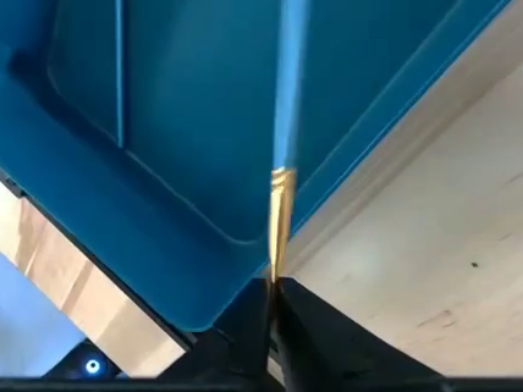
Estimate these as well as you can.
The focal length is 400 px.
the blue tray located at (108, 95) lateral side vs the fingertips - Left.
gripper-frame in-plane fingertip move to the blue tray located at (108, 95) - 8.4 centimeters to the left, then 4.7 centimeters up.
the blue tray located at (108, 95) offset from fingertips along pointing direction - 14.1 centimeters.
